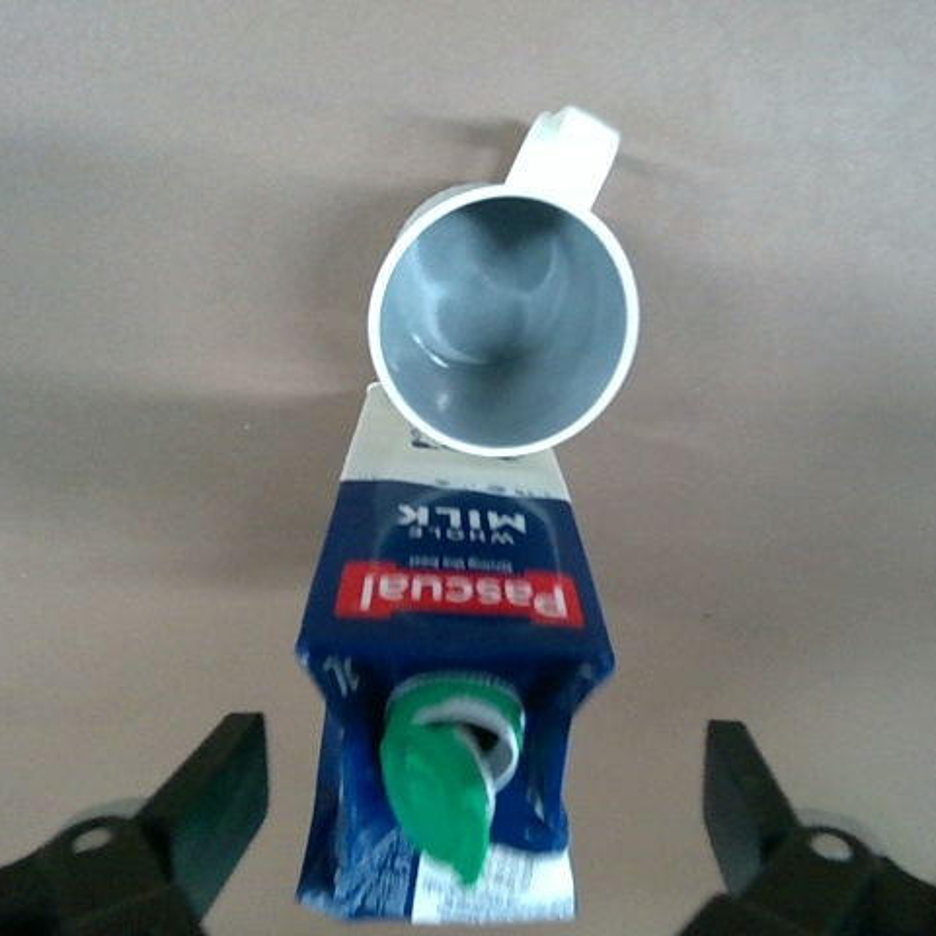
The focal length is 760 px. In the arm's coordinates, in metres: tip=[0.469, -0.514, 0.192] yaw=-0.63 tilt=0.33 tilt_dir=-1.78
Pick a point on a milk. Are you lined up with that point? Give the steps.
Milk: pixel (449, 685)
Going straight down, the gripper lands at: (487, 762)
Offset right in the picture ≈ -0.007 m
Offset up in the picture ≈ 0.022 m
Picture right, in the arm's axes = (cos(yaw), sin(yaw)) = (cos(-0.63), sin(-0.63)) = (0.808, -0.589)
Picture up, in the arm's axes = (-sin(yaw), cos(yaw)) = (0.589, 0.808)
Move = offset right × picture right + offset up × picture up = -0.007 × (0.808, -0.589) + 0.022 × (0.589, 0.808) = (0.007, 0.022) m
New position = tip + move = (0.469, -0.514) + (0.007, 0.022) = (0.476, -0.492) m
Distance to move = √(0.007² + 0.022²) = 0.023 m
Lined up (within 0.02 m)? 0.023 ≥ 0.02, so no
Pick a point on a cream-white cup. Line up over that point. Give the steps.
Cream-white cup: pixel (504, 316)
Going straight down, the gripper lands at: (487, 762)
Offset right in the picture ≈ 0.025 m
Offset up in the picture ≈ 0.062 m
Picture right, in the arm's axes = (cos(yaw), sin(yaw)) = (cos(-0.63), sin(-0.63)) = (0.808, -0.589)
Picture up, in the arm's axes = (-sin(yaw), cos(yaw)) = (0.589, 0.808)
Move = offset right × picture right + offset up × picture up = 0.025 × (0.808, -0.589) + 0.062 × (0.589, 0.808) = (0.057, 0.035) m
New position = tip + move = (0.469, -0.514) + (0.057, 0.035) = (0.526, -0.479) m
Distance to move = √(0.057² + 0.035²) = 0.067 m
Already lined up (within 0.02 m)? 0.067 ≥ 0.02, so no
